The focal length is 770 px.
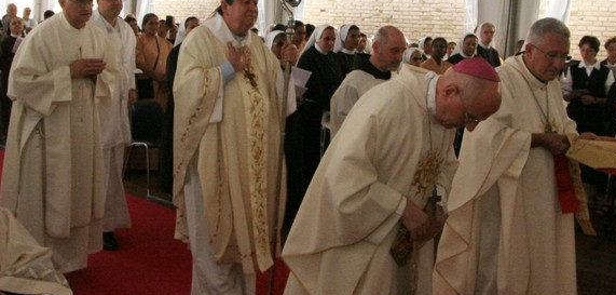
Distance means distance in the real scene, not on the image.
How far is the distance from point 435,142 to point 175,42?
817 cm

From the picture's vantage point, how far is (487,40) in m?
10.5

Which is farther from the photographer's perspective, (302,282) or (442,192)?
(442,192)

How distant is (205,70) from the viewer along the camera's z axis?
421 cm

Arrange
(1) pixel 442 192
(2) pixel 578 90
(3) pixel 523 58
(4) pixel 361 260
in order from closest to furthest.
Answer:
1. (4) pixel 361 260
2. (1) pixel 442 192
3. (3) pixel 523 58
4. (2) pixel 578 90

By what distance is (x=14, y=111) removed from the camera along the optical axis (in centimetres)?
504

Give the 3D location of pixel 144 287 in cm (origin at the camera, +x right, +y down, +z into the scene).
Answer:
(-107, 92, 503)

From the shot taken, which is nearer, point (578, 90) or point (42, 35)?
point (42, 35)

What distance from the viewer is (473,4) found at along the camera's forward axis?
39.0ft

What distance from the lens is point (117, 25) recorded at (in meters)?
6.22

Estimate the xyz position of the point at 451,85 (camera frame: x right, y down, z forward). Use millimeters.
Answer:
(534, -227, 2875)

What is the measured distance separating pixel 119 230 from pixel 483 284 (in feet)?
11.6

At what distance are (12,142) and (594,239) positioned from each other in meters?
5.14

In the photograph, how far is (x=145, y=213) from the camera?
23.3ft

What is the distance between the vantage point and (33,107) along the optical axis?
4.87 m

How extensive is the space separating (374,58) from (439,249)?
63.5 inches

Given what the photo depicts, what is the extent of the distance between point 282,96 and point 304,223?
1.74 metres

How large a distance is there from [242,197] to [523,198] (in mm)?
1469

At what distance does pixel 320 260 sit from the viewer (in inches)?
115

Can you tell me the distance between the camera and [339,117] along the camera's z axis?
20.7 ft

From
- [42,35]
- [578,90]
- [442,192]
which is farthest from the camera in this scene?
[578,90]

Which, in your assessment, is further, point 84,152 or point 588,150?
point 84,152

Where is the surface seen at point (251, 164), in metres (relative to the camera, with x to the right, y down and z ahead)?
(-0.31, 0.10, 4.22)
